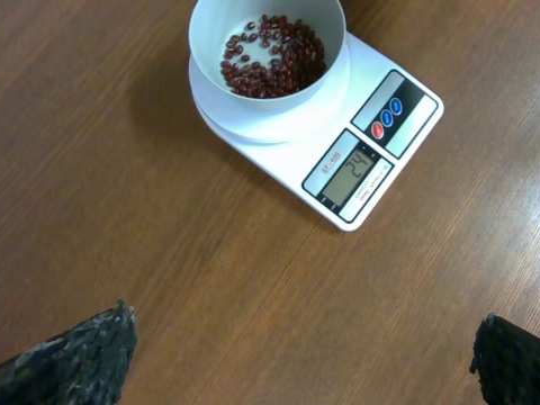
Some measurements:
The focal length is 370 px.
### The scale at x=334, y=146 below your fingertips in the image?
No

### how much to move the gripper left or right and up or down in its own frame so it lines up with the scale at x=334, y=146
Right by 2.1 centimetres, then down by 2.6 centimetres

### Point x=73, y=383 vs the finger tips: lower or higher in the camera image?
Lower

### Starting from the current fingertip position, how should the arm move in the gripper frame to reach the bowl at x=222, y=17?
Left by 7.5 centimetres, then up by 7.8 centimetres, then forward by 27.4 centimetres

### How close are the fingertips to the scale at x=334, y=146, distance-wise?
24.5 centimetres

